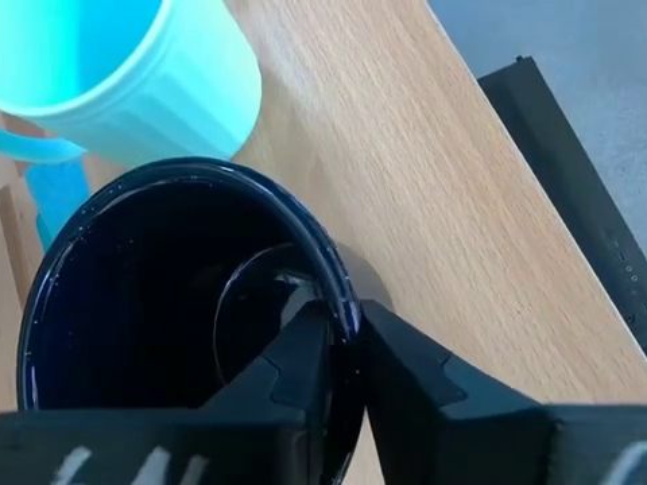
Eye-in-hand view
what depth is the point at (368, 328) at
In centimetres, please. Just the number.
9.1
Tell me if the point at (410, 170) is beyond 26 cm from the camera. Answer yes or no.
No
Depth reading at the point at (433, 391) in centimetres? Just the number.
6.3
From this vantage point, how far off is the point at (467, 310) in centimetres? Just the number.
18.4
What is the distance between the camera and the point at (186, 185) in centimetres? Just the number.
11.7
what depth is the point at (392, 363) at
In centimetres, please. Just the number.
7.6
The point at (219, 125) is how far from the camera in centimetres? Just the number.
18.5
